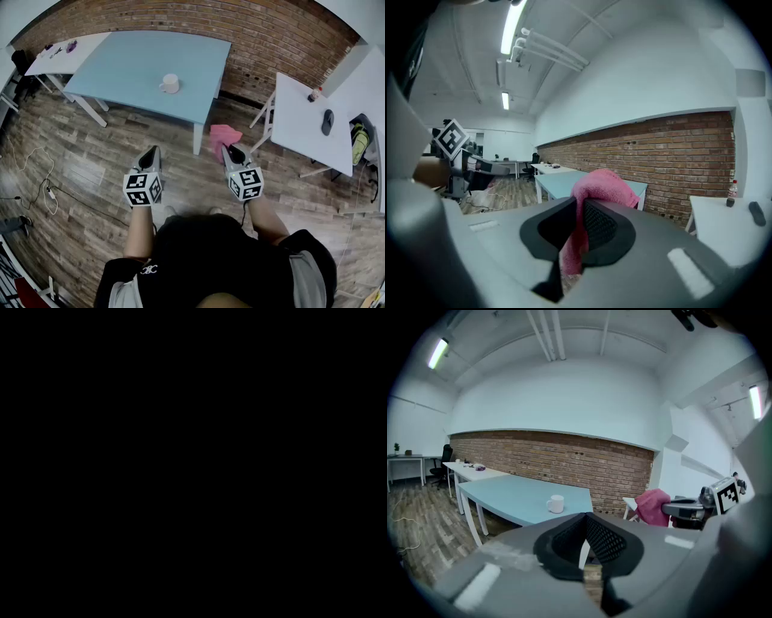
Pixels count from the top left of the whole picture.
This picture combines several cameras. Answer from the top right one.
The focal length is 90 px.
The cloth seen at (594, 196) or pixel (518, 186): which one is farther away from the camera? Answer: Pixel (518, 186).
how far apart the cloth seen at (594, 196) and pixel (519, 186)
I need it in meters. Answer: 3.444 m.
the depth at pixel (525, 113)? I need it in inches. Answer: 161.7 in.
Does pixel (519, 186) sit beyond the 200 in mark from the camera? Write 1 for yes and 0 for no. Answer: 0
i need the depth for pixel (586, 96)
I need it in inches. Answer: 51.5 in.
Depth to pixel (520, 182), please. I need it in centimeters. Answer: 297.1 cm.
